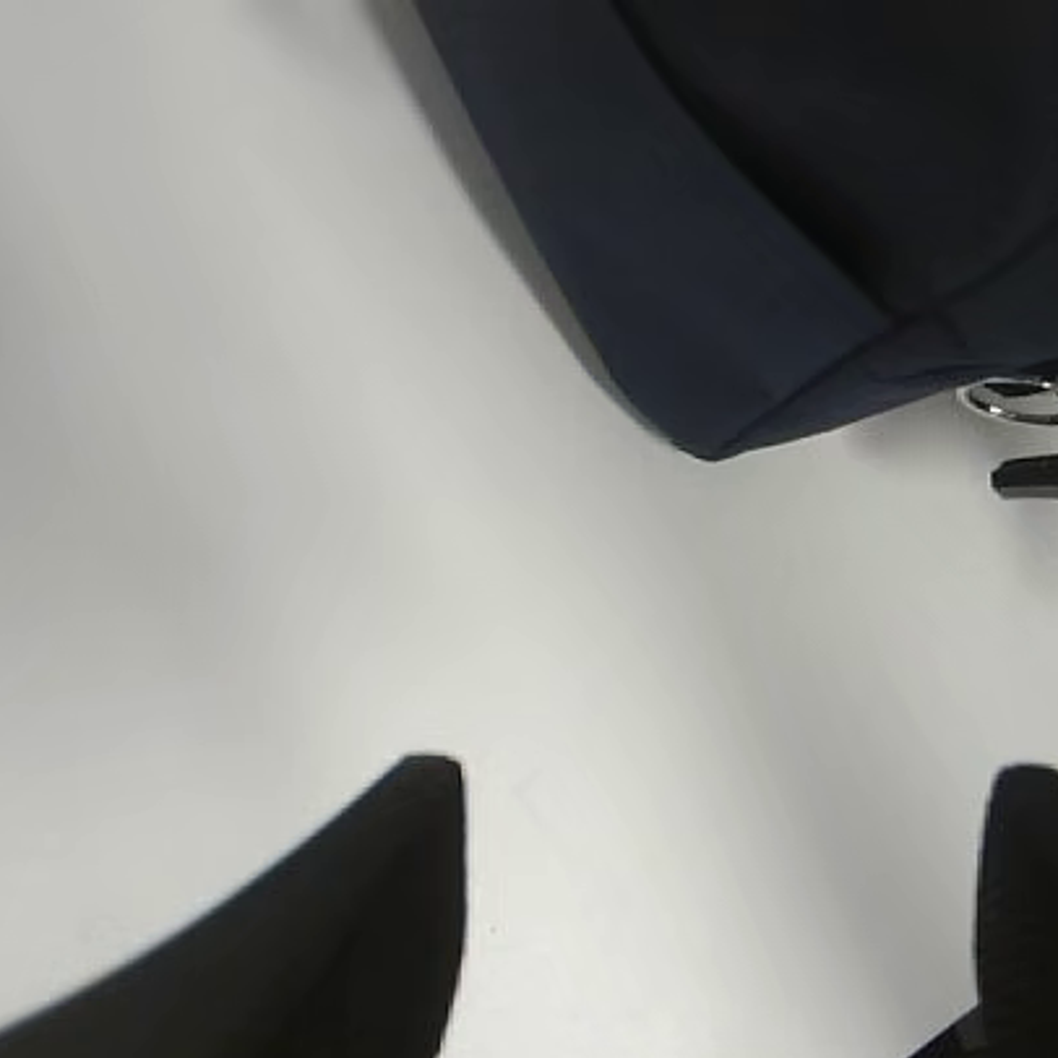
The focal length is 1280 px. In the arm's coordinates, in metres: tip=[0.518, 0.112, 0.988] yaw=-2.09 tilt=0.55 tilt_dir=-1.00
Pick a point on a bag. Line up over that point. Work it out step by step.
Bag: at (811, 214)
Where the gripper would land: (500, 812)
Error right in the image ≈ 0.040 m
Error up in the image ≈ 0.114 m
Image right, in the arm's axes = (cos(yaw), sin(yaw)) = (cos(-2.09), sin(-2.09)) = (-0.496, -0.868)
Image up, in the arm's axes = (-sin(yaw), cos(yaw)) = (0.868, -0.496)
Move = error right × image right + error up × image up = 0.040 × (-0.496, -0.868) + 0.114 × (0.868, -0.496) = (0.079, -0.091) m
Goal = tip + move = (0.518, 0.112) + (0.079, -0.091) = (0.597, 0.021) m
Distance to move = √(0.079² + (-0.091)²) = 0.121 m
Lined up before the move (within 0.02 m)? 0.121 ≥ 0.02, so no
